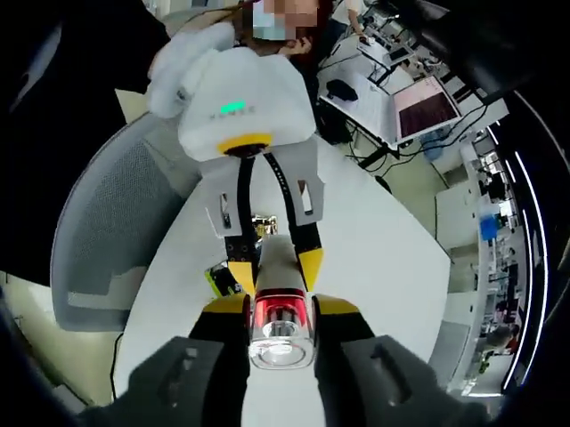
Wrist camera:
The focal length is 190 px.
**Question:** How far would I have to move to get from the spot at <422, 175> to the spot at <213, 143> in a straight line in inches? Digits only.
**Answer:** 123.1

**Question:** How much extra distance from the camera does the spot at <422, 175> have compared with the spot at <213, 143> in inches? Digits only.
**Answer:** 86.4

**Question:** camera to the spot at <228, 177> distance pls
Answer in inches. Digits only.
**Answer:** 5.2

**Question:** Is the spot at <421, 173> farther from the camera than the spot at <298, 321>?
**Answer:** yes

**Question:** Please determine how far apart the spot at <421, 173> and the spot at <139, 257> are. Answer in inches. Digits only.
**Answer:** 126.6

